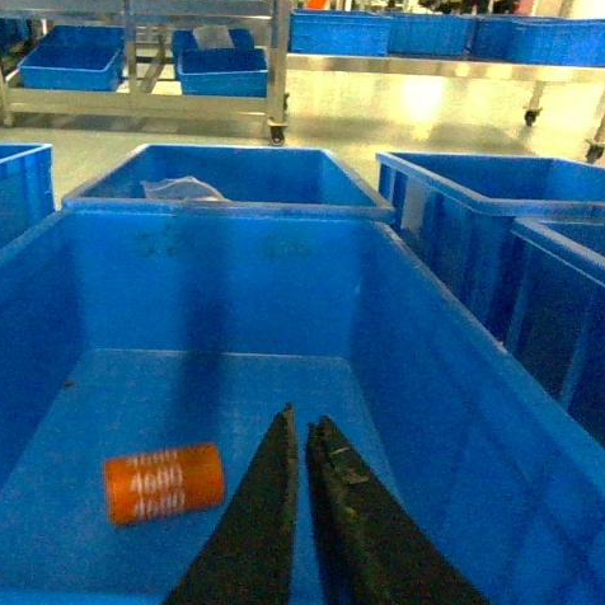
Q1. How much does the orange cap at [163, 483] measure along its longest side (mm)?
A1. 79 millimeters

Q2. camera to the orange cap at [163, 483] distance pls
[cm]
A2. 34.3 centimeters

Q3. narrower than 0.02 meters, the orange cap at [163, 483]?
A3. no

